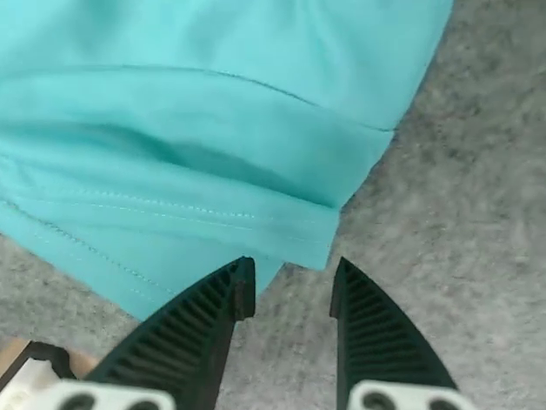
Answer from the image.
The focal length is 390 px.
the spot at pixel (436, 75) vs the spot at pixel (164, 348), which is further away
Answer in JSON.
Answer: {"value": "spot at pixel (436, 75)"}
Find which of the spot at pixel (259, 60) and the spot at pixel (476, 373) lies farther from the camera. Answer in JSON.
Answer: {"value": "spot at pixel (476, 373)"}
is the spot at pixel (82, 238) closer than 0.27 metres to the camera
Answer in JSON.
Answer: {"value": true}
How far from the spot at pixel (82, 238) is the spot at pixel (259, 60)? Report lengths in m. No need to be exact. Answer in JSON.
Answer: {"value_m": 0.10}
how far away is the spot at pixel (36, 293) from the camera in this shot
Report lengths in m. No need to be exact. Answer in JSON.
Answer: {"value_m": 0.17}
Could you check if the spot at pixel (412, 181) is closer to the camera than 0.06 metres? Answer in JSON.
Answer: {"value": false}
